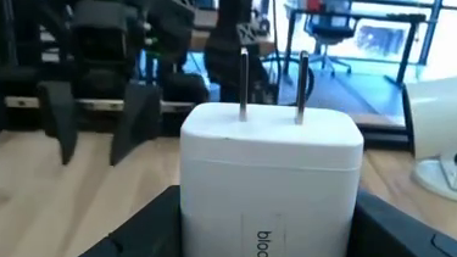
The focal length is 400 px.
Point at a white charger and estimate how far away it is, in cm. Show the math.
Location: (272, 157)
Edges: (180, 174), (357, 189)
Span in pixels = sqrt((357 - 180)^2 + (189 - 174)^2) = 178 px
True span ≈ 3.8 cm
Distance = focal length * true span / span in pixels = 400 * 3.8 / 178 = 8.5 cm
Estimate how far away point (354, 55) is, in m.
4.04
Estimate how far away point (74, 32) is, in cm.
34.1
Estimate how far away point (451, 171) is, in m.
0.56
